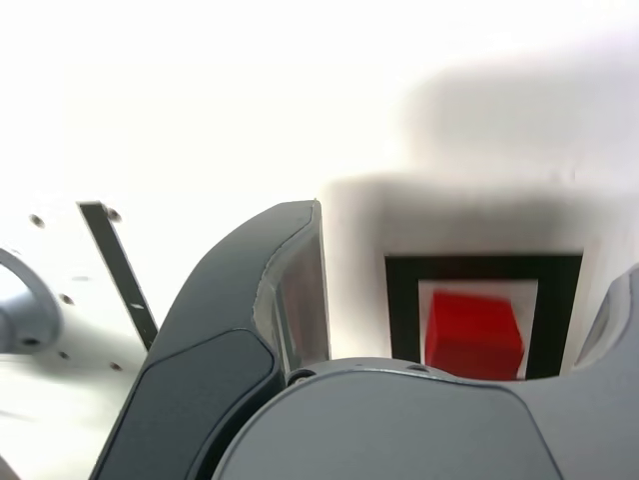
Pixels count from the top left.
Prompt: distance camera the red cube seen at (474, 333)
In cm, please. Roughly is fine.
Response: 19

Prompt: For this image, determine the depth of the spot at (397, 263). In cm, please. Roughly is fine.
Response: 22

Prompt: I need to know: is the spot at (517, 152) nearer the camera than the spot at (35, 115) is? (yes/no)
Response: yes

Prompt: Which sits further from the lens, the spot at (138, 337) or the spot at (548, 312)?
Response: spot at (138, 337)

Prompt: Does the camera see the spot at (131, 376) from a shorter distance than the spot at (360, 274)? (yes/no)
Response: no

